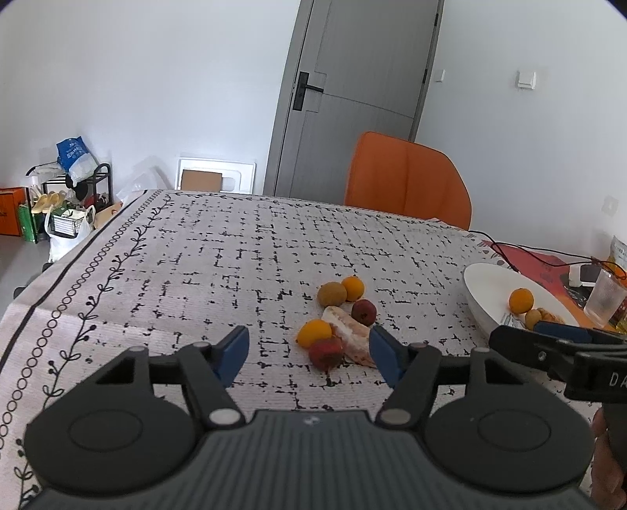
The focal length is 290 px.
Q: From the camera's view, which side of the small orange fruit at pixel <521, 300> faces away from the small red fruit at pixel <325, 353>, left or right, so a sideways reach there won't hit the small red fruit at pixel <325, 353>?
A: right
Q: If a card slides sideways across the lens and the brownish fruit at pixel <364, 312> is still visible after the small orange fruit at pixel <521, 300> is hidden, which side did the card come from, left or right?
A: right
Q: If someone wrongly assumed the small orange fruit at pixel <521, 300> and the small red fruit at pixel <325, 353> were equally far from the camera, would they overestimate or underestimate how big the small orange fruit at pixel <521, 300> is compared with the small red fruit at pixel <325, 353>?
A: underestimate
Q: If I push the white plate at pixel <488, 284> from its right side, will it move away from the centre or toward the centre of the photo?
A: toward the centre
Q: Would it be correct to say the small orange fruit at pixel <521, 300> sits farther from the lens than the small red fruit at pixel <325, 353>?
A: yes
